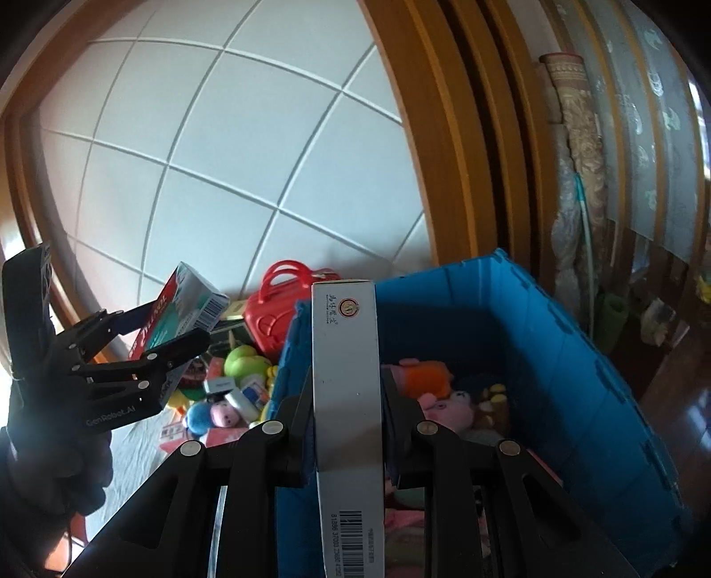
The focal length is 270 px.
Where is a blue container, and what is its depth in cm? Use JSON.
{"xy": [480, 315], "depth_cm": 52.8}
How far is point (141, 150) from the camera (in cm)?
61.8
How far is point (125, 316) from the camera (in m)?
0.179
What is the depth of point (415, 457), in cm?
7.4
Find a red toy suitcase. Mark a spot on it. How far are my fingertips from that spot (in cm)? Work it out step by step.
Where the fingertips would meet: at (352, 379), depth: about 12.9 cm
Red toy suitcase: at (270, 307), depth: about 73.4 cm
Ahead = object depth - fingertip depth = 73.4 - 12.9 = 60.5 cm
Right of the fingertips: about -22.1 cm
Down from the fingertips: about -2.6 cm
Total distance = sqrt(ahead^2 + right^2 + down^2) = sqrt(60.5^2 + (-22.1)^2 + (-2.6)^2) = 64.5 cm
